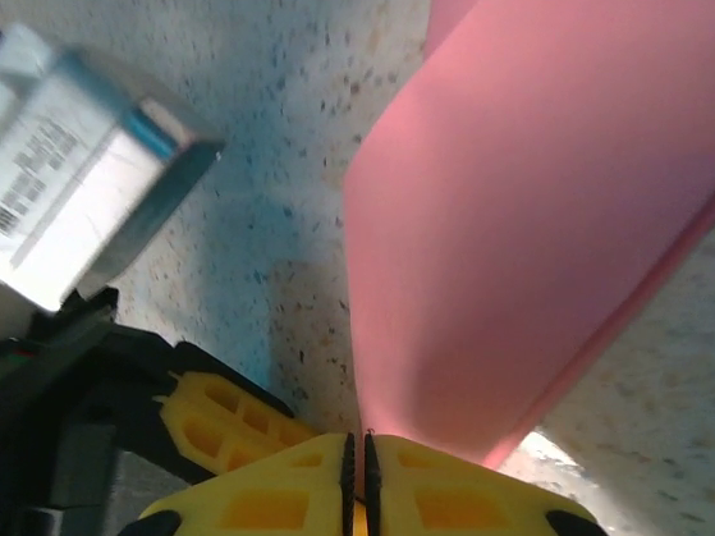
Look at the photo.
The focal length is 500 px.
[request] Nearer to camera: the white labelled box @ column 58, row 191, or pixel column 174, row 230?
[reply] white labelled box @ column 58, row 191
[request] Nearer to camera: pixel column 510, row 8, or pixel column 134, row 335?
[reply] pixel column 510, row 8
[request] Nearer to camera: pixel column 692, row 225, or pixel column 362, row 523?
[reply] pixel column 692, row 225
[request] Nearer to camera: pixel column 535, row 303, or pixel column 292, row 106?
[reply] pixel column 535, row 303
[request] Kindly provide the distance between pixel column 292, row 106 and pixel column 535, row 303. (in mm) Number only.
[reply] 84
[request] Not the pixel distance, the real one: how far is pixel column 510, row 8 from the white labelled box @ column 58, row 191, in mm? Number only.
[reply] 83
